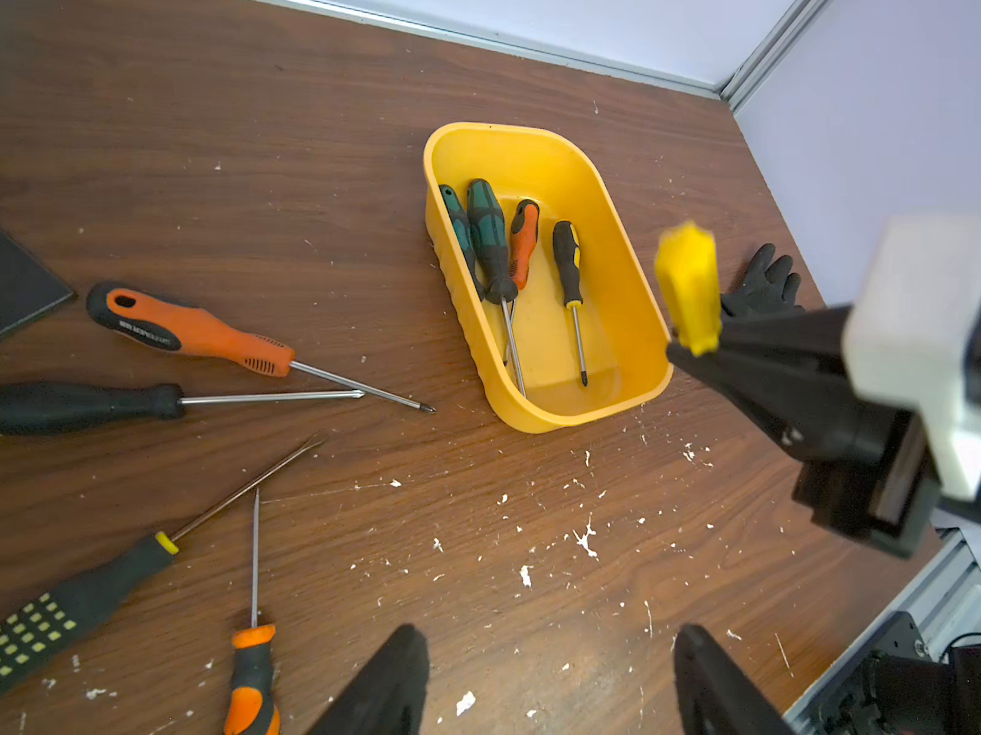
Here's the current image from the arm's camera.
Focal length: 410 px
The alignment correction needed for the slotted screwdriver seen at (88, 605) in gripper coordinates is 0.219 meters to the left and 0.083 meters down.
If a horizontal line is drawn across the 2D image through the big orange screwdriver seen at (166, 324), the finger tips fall below it.
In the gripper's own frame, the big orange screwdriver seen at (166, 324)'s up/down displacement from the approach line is 0.015 meters up.
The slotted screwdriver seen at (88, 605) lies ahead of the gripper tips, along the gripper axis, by 0.072 meters.
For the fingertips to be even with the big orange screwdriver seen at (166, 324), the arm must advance 0.169 meters.
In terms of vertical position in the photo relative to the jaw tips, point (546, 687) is further down.
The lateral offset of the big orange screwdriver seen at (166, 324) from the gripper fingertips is 0.220 meters to the left.
